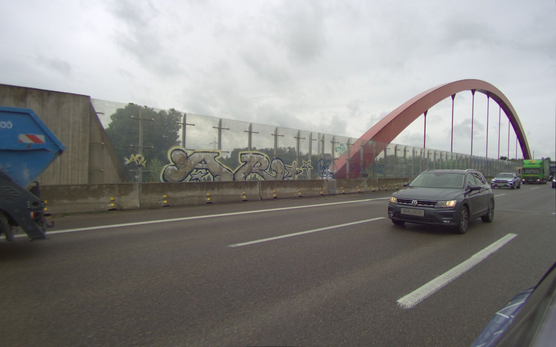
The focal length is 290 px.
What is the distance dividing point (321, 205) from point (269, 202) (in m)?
2.60

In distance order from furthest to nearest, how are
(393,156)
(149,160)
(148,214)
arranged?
(393,156)
(149,160)
(148,214)

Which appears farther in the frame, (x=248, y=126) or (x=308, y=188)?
(x=308, y=188)

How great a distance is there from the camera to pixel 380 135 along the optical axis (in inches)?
1055

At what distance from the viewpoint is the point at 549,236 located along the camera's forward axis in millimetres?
6811

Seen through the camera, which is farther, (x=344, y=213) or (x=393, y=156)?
(x=393, y=156)

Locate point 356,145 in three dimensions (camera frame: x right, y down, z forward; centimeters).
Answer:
(729, -214, 2542)

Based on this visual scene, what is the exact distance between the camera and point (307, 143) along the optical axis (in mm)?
19483

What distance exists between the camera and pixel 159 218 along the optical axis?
896 centimetres

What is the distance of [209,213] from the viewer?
396 inches

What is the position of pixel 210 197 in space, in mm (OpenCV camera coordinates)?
(-2995, 1231, 13533)

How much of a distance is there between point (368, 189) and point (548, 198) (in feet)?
33.7

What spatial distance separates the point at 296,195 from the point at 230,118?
5668mm

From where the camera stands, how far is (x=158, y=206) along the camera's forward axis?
39.1ft

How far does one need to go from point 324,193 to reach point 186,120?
966 cm

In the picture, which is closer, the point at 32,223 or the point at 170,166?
the point at 32,223

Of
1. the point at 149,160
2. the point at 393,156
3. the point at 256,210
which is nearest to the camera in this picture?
the point at 256,210

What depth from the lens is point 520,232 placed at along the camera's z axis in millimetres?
7163

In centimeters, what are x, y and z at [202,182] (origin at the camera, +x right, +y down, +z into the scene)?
(-336, 57, 1338)

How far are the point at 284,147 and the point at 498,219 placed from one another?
11402 mm

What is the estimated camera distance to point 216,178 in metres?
15.0

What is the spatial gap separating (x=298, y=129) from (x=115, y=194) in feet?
38.1

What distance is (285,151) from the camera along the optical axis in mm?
18038
